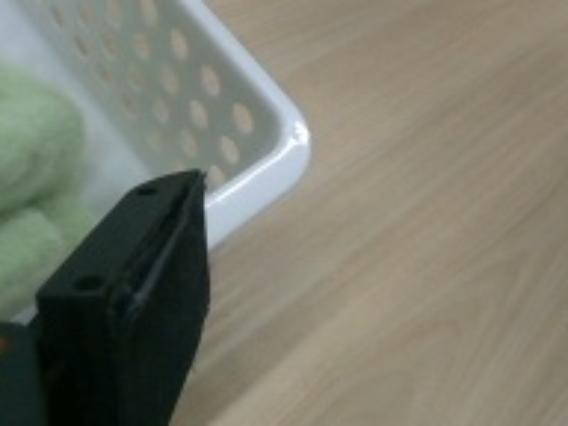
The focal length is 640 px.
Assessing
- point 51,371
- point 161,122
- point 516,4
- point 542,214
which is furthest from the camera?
point 516,4

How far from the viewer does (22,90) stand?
19.8 centimetres

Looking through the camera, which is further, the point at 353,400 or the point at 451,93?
the point at 451,93

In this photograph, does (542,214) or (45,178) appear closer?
(45,178)

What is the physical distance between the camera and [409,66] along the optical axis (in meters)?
0.307

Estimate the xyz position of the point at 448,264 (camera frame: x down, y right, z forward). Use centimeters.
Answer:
(2.1, 6.7, 25.8)

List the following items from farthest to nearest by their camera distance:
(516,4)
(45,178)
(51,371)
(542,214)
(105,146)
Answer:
1. (516,4)
2. (542,214)
3. (105,146)
4. (45,178)
5. (51,371)

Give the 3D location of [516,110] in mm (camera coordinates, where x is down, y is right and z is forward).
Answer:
(-51, 117, 311)

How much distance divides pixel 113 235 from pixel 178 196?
13 millimetres

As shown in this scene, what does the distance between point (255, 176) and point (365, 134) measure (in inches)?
5.30

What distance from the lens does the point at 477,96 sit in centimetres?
31.0

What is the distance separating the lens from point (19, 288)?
0.603 feet

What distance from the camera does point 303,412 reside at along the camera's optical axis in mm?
216

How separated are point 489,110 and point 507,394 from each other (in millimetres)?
138

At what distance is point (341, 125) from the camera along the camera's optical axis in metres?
0.277

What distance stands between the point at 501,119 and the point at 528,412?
0.459 ft

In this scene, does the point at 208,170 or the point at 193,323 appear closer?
the point at 193,323

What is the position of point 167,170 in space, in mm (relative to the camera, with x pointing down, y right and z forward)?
(-15, -40, 227)

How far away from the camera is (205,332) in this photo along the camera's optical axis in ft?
0.721

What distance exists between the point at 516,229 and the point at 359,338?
0.094 metres

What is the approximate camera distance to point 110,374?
7.1 cm

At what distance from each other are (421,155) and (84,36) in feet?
0.478

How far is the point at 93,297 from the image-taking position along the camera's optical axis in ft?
0.226
